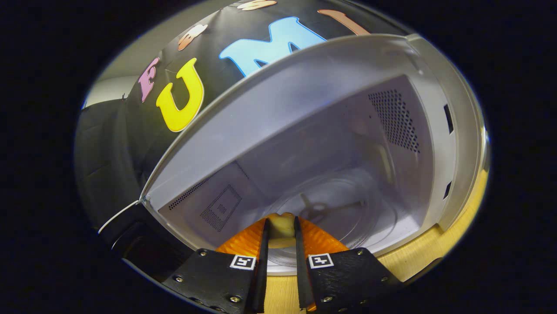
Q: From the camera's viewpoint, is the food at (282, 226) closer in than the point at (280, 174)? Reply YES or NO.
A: YES.
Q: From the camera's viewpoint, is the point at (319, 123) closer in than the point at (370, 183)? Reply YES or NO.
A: NO.
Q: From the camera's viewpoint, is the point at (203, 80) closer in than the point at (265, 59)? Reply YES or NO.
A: NO.
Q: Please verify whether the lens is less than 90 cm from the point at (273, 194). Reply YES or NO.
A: YES.
